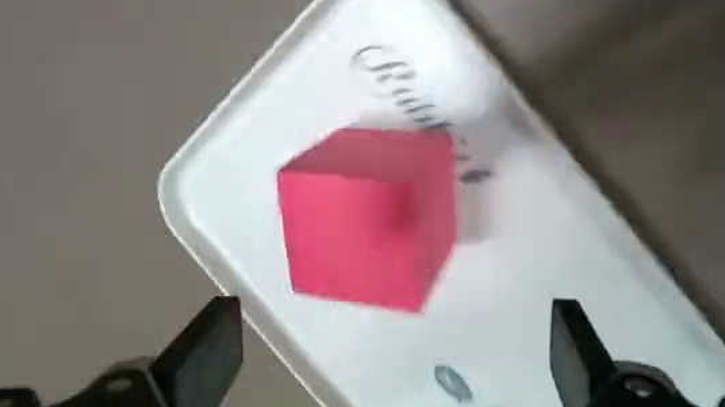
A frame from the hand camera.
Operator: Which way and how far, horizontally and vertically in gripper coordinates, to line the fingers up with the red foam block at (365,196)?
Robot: left by 1.6 centimeters, then up by 2.1 centimeters
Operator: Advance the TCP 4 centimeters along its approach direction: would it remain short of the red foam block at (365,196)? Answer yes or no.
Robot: yes
